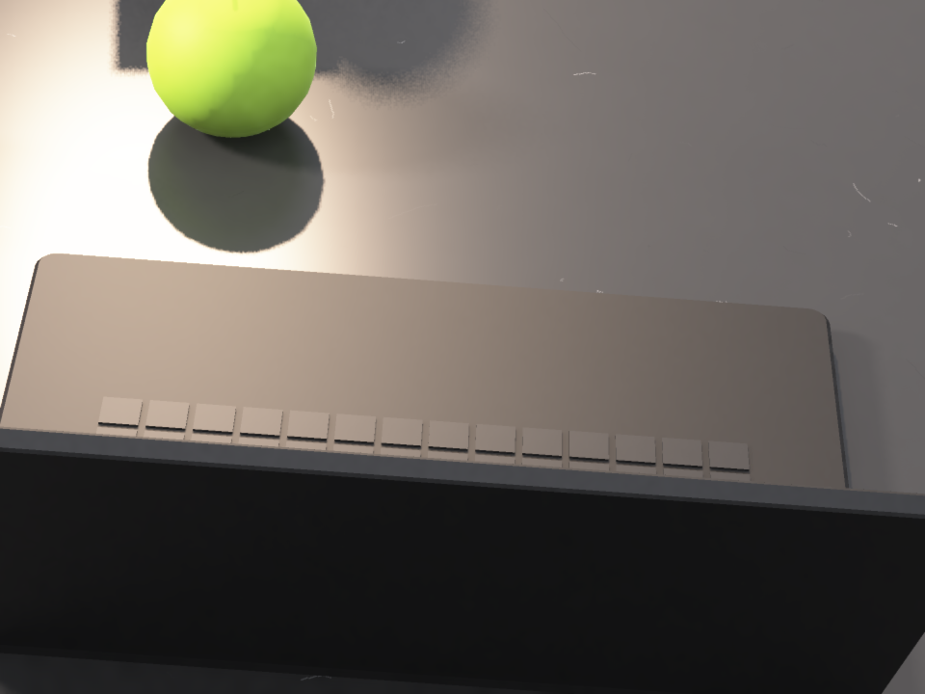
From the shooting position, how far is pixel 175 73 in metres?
1.280

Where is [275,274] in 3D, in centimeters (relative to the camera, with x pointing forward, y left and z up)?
(122.1, 8.1, 3.1)

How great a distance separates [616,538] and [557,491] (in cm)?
4.5

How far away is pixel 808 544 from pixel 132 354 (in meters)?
0.383

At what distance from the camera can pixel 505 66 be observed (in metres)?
1.383

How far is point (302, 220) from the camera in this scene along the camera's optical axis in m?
1.273

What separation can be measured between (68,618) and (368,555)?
0.468 feet

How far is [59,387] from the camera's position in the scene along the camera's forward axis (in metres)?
1.152

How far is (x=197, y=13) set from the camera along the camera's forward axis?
1.277 m

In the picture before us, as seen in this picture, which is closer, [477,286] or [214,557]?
[214,557]

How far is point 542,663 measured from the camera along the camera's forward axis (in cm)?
102.5

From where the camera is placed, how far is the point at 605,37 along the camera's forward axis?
1.410 metres

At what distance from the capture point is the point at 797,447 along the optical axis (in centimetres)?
115.6

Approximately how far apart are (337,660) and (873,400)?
0.954 feet

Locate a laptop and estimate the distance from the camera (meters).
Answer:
[436, 526], 0.890 meters

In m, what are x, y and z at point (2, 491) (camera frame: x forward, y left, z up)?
(0.883, 0.144, -0.045)

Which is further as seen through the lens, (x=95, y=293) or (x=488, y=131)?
(x=488, y=131)

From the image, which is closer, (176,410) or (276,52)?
(176,410)
